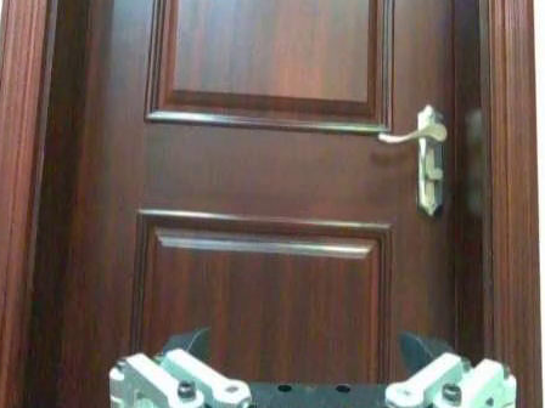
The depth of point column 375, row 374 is 661 millimetres.
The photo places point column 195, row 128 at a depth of 717 millimetres.
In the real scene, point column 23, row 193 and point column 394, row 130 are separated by 612 millimetres, point to point.
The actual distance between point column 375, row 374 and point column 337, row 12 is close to 498 millimetres.
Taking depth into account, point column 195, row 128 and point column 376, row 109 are 331 millimetres apart.
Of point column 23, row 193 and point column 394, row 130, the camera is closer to point column 23, row 193.
